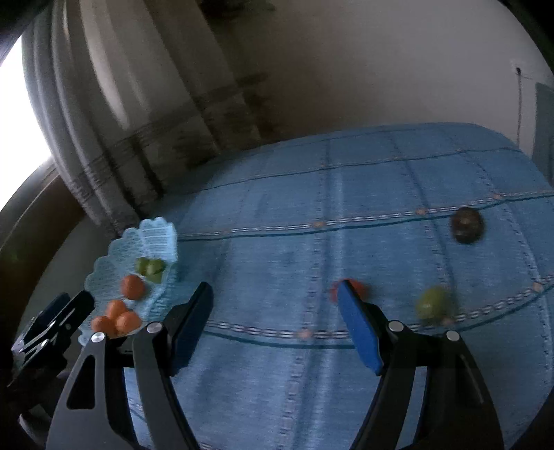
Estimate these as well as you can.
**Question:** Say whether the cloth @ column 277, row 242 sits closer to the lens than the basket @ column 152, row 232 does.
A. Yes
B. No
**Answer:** A

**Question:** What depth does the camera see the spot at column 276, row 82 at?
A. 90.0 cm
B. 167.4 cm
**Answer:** A

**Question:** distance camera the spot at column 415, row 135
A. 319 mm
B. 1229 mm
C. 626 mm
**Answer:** A

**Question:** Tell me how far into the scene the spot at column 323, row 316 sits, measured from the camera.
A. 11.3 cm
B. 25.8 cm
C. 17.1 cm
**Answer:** C

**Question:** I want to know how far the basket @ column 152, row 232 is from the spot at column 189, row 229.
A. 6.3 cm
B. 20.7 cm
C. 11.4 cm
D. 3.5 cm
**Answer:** A

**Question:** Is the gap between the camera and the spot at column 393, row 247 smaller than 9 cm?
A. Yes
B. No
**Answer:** B

